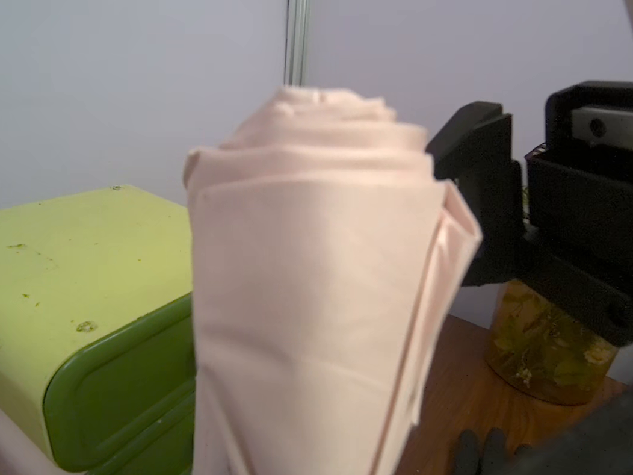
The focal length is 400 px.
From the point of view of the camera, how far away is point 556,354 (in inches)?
20.38

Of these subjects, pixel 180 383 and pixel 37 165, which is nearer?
pixel 180 383

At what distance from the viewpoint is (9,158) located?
1.554 feet

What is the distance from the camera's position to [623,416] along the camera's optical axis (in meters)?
0.059

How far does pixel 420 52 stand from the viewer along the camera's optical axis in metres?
0.687

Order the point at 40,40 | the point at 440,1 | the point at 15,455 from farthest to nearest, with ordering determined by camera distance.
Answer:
the point at 440,1 > the point at 40,40 > the point at 15,455

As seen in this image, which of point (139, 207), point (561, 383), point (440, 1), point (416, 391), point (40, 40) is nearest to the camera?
point (416, 391)

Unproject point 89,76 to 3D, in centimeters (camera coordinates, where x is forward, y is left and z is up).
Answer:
(52.5, 29.8, 19.6)

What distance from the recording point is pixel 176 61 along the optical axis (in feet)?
2.042

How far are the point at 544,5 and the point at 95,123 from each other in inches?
24.99

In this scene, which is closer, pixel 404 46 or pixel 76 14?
pixel 76 14

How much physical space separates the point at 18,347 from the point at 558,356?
0.562 meters

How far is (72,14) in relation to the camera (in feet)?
1.608

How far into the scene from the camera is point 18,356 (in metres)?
0.189

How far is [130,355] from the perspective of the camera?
0.212 m

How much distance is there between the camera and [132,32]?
55.5 centimetres

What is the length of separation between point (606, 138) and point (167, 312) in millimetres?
211

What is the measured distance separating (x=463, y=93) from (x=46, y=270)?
24.60 inches

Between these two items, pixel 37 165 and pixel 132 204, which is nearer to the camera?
pixel 132 204

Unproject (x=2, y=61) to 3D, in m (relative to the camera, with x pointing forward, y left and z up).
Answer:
(0.444, 0.351, 0.183)

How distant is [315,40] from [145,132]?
0.372m

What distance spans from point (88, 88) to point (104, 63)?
39 millimetres

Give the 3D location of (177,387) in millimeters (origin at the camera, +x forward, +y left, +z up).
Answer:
(249, 88, -89)
